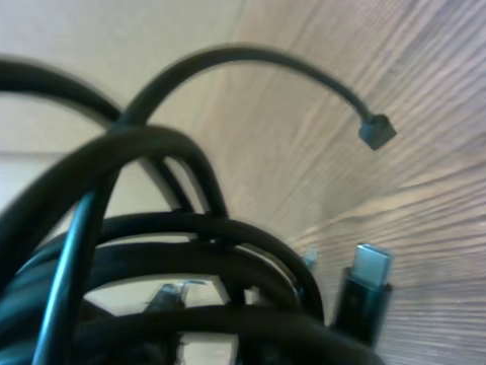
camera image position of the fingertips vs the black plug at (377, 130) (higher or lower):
Lower.
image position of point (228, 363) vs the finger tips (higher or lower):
Lower.
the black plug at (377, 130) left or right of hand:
Right.
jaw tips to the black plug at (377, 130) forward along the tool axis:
18.2 cm.
